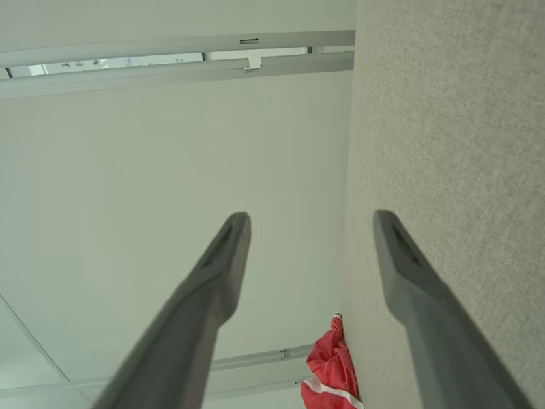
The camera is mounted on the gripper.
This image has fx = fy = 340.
distance camera the point at (42, 95)
Report lengths in centimeters. Format: JSON
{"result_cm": 68}
How much further from the lens than the point at (122, 118) is the point at (330, 223), in centimeters? Format: JSON
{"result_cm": 20}
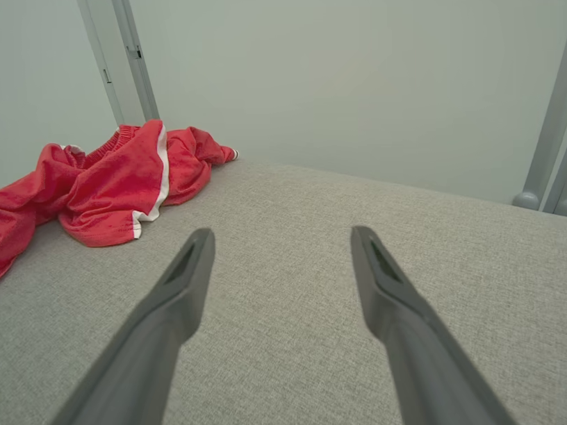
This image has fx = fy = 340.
distance camera the point at (458, 63)
Report lengths in centimeters. Format: JSON
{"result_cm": 58}
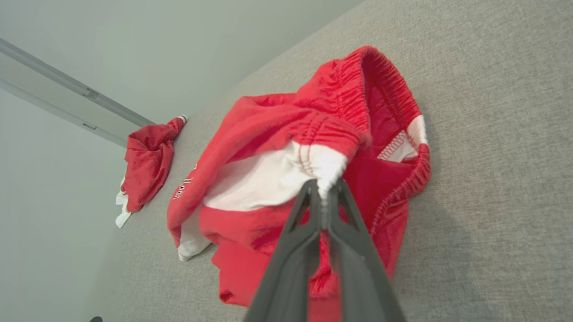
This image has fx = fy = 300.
distance camera the point at (372, 276)
Report lengths in centimeters. Format: JSON
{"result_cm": 6}
